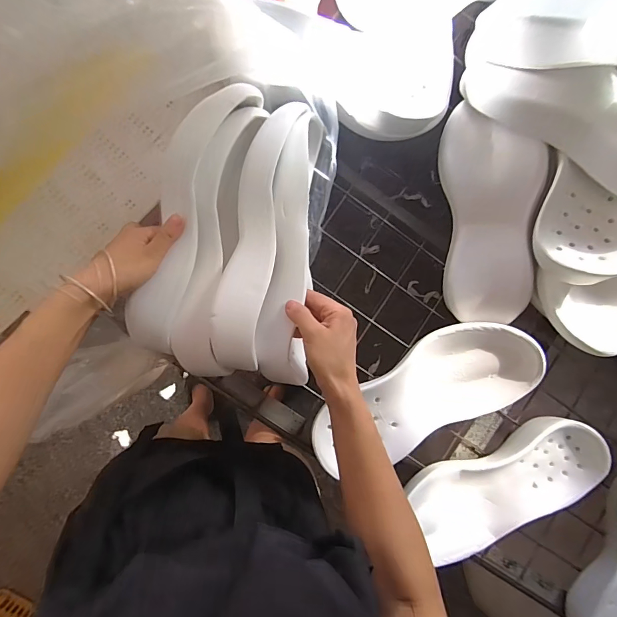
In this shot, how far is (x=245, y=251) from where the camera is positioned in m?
0.407

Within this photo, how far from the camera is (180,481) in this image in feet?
1.400

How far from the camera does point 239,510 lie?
393 millimetres

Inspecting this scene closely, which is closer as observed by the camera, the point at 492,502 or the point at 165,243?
the point at 165,243

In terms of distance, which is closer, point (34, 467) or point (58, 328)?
point (58, 328)

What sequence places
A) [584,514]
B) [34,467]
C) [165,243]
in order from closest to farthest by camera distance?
[165,243] → [584,514] → [34,467]

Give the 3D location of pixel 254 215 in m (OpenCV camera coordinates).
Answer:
(-0.059, -0.101, 0.411)

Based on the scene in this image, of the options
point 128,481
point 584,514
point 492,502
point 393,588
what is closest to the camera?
point 393,588

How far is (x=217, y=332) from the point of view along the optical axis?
1.253 feet

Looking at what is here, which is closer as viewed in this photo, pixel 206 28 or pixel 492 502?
pixel 206 28

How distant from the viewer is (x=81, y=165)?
18.21 inches

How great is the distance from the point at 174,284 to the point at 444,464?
431 mm

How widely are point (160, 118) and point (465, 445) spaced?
614 millimetres

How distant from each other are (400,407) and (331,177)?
1.068 feet

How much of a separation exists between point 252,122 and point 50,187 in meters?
0.265

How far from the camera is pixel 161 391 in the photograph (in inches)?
48.95

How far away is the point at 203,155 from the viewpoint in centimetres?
37.9

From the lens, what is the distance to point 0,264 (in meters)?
0.460

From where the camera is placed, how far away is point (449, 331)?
1.605 ft

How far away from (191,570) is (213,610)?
5.0 cm

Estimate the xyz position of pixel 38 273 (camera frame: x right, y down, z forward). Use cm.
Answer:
(-34.8, -4.5, 48.4)

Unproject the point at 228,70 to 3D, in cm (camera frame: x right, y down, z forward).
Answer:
(-7.6, -22.5, 35.5)

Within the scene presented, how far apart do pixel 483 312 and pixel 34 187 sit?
57.7 centimetres
